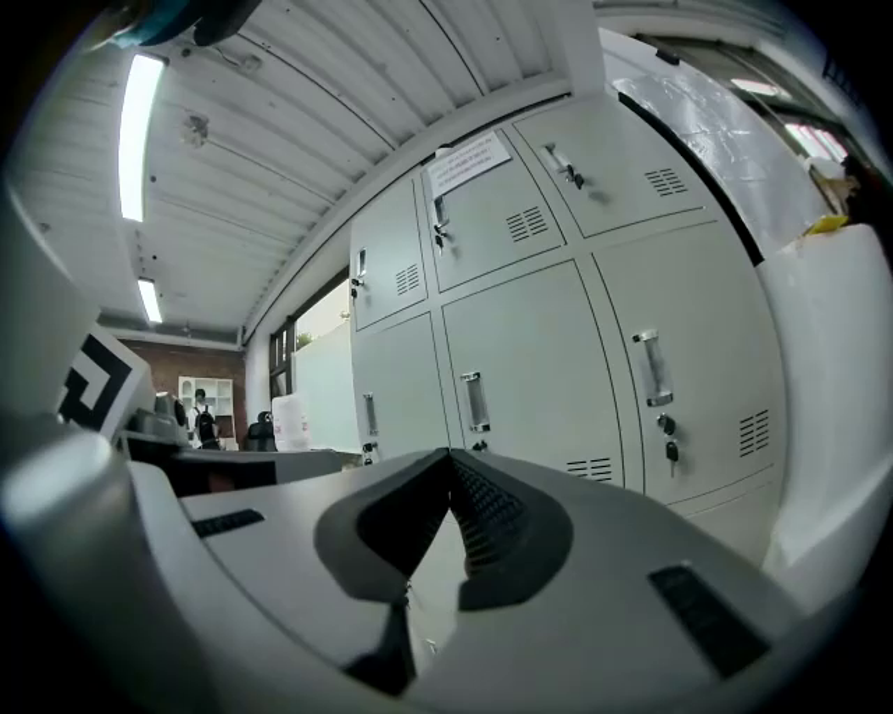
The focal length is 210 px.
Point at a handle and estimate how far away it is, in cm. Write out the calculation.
Pixel: (472, 378)
Edges: (470, 372), (480, 431)
Size in pixels = √((480 - 470)² + (431 - 372)²) = 60 px
Physical size ≈ 11.2 cm
Depth = focal length · physical size / size in pixels = 210 · 11.2 / 60 = 39.2 cm
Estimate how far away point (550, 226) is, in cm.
33.6
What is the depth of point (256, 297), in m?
2.665
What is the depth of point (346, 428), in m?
2.002
